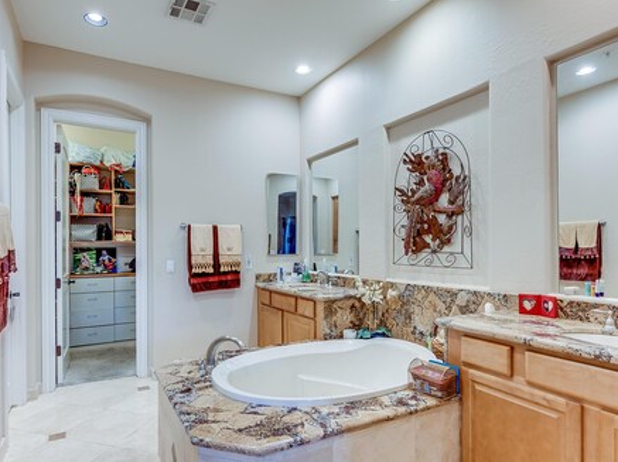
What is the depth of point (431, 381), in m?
1.896
